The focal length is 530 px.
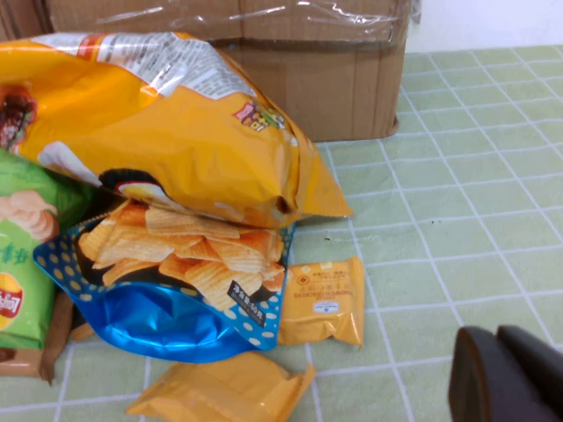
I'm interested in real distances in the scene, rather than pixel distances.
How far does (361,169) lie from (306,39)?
0.115 meters

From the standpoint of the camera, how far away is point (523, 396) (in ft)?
0.284

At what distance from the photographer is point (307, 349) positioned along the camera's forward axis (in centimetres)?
31.7

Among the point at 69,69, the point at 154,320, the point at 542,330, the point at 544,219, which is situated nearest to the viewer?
the point at 154,320

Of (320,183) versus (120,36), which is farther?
(320,183)

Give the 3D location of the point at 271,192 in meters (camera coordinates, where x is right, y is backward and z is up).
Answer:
(-0.003, -0.230, 0.013)

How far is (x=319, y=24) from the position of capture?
40.0 centimetres

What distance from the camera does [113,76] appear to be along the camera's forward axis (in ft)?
1.000

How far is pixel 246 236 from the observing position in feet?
1.040

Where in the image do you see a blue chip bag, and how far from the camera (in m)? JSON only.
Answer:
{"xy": [177, 291], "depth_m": 0.259}

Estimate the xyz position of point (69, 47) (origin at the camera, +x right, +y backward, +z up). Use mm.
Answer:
(-114, -293, 95)

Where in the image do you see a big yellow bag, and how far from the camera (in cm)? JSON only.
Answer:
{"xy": [168, 123], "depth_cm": 26.7}

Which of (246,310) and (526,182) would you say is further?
(526,182)

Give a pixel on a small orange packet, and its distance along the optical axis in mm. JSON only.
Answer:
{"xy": [325, 300], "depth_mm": 313}

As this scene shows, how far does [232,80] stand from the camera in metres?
0.289

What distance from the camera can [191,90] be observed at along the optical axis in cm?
27.5

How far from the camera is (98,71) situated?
304 millimetres

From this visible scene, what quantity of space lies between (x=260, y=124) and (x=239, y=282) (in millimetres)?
84

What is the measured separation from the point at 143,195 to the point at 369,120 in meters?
0.250

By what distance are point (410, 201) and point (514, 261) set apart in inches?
3.47
